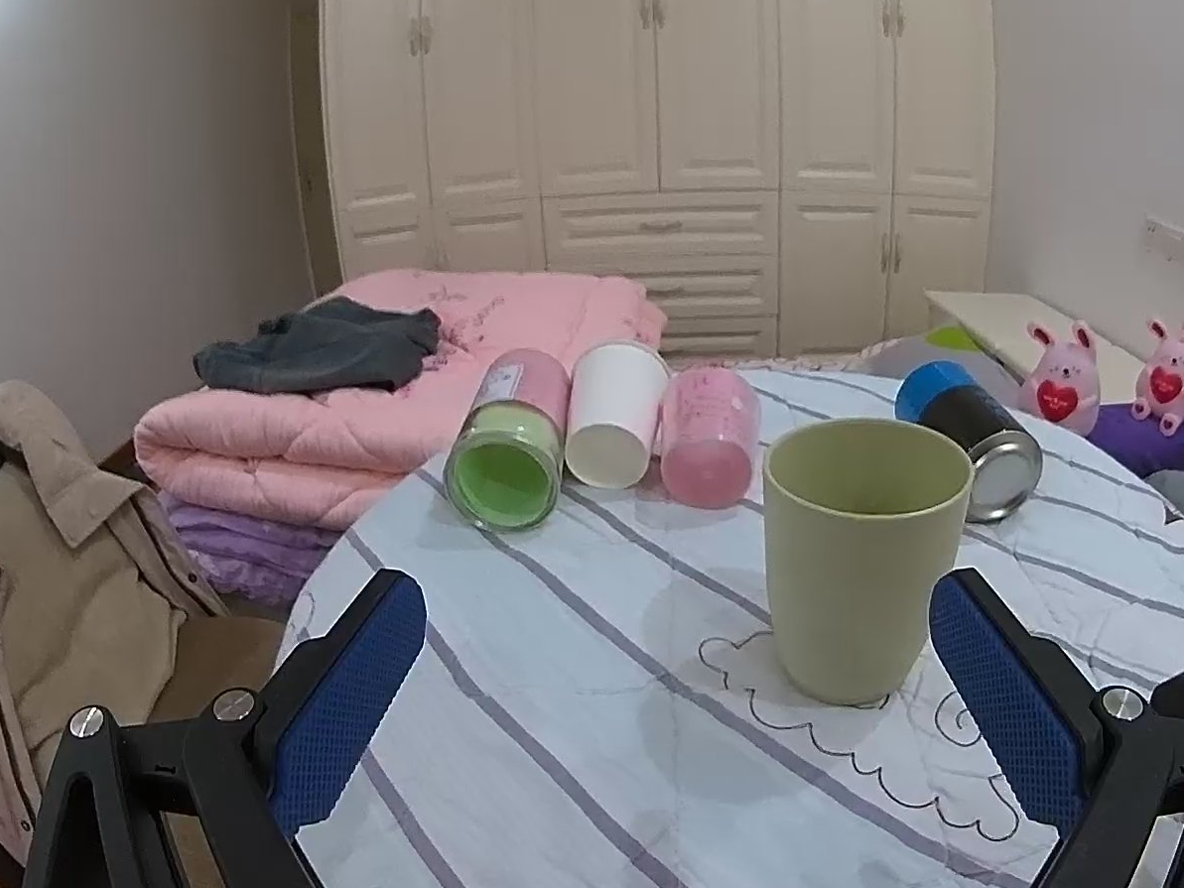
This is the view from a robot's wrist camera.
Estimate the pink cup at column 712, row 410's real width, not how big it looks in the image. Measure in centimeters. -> My estimate is 5.7cm.
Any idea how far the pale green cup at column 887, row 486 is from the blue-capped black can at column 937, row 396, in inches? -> Around 5.9in, point to point.
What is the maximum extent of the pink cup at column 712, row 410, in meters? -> 0.088m end to end.
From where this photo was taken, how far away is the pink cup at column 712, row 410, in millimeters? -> It's roughly 361mm from the lens.
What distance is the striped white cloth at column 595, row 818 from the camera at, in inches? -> About 7.1in.
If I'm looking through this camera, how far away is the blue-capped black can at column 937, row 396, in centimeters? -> The depth is 37.3cm.
